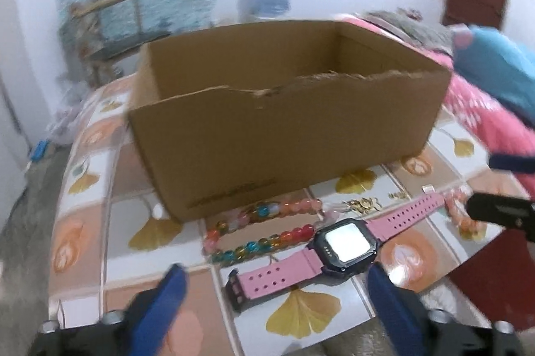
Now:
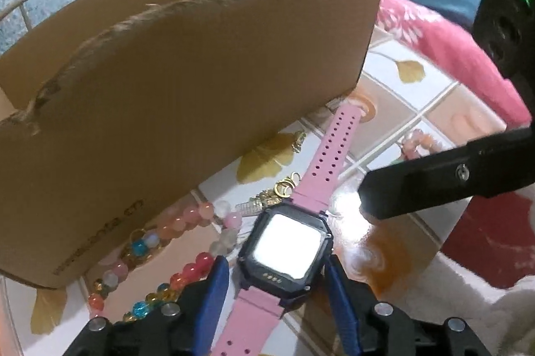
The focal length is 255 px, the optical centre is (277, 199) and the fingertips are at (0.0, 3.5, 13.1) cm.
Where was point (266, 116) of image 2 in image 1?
[362, 155]
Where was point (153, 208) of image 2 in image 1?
[279, 190]
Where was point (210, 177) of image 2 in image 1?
[318, 183]
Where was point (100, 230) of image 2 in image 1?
[240, 186]
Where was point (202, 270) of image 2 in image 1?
[305, 235]
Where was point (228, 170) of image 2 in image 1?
[330, 182]
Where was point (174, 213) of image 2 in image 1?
[291, 198]
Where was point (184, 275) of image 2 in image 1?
[292, 233]
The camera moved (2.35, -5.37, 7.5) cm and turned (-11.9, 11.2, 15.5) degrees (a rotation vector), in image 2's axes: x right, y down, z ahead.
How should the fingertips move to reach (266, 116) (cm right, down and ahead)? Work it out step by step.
Match in image 1: (362, 155)
Lens distortion: too large to triangulate
Estimated depth ≈ 15.7 cm
Right of the camera ≈ -0.7 cm
Down from the camera ≈ -5.3 cm
From the fingertips = (right, down, depth) - fingertips = (-0.7, -5.3, 15.7) - (0.0, 3.5, 13.1) = (-0.7, -8.8, 2.6) cm
Between the fingers? no
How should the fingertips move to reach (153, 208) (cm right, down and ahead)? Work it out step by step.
Match in image 1: (279, 190)
Lens distortion: significant, but it mostly cancels in the depth
Without the rotation = (279, 190) rotated by (11.9, -11.2, -15.5) degrees = (218, 142)
Disparity in y = 142 - 208 = -66 px
Pixels from centre = 142 - 199 = -57 px
Depth = (focal length · move down - pixels from centre · move ahead) / disparity = (255 · (-5.37) - (-57) · 7.5) / (-66) = (-1369.35 - (-427.5)) / (-66) = -941.85 / (-66) = 14.3 cm
Right of the camera ≈ -7.6 cm
Down from the camera ≈ 0.6 cm
From the fingertips = (right, down, depth) - fingertips = (-7.6, 0.6, 14.3) - (0.0, 3.5, 13.1) = (-7.6, -2.9, 1.2) cm
Between the fingers? no
